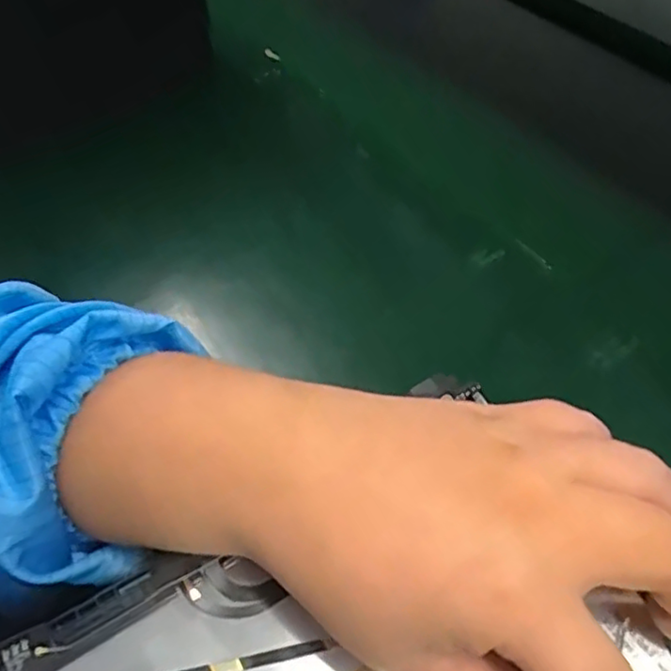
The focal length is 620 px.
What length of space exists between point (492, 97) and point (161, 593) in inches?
34.60

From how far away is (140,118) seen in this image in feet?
2.447

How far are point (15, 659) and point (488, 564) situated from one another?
0.139m

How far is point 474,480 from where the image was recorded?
6.54 inches

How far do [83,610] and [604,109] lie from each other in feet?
3.003

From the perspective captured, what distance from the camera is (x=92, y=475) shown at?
0.192m

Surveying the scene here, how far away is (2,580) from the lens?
0.216 m

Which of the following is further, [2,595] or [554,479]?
[2,595]

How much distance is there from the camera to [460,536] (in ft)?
0.513

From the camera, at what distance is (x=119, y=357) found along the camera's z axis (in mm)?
210

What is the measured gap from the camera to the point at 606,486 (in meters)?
0.170

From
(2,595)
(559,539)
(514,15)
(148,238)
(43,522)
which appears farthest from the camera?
(148,238)

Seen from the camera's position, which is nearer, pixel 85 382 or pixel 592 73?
pixel 85 382

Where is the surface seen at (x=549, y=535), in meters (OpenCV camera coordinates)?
(0.054, 0.050, 0.158)

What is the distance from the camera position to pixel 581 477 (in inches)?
6.73

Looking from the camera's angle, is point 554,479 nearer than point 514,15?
Yes

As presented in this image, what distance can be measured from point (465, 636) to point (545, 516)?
35 mm

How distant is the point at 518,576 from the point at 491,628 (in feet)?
0.044

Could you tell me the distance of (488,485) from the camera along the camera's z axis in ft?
0.543

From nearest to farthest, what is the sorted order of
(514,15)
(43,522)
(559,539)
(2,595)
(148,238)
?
(559,539) → (43,522) → (2,595) → (514,15) → (148,238)

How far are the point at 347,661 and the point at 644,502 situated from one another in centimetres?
9.6

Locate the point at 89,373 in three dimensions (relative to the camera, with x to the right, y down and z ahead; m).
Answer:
(-0.080, 0.012, 0.203)

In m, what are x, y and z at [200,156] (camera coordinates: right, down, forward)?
(-0.197, -0.263, 0.889)
